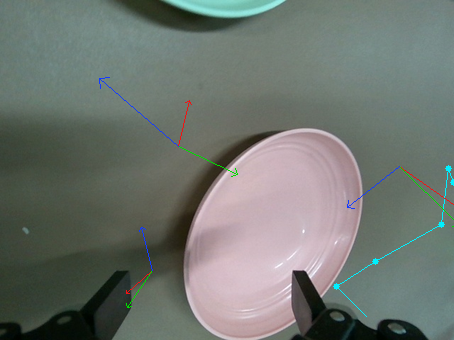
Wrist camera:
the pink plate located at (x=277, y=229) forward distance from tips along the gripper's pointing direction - 96 mm
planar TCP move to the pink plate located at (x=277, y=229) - right by 55 mm, up by 0 mm
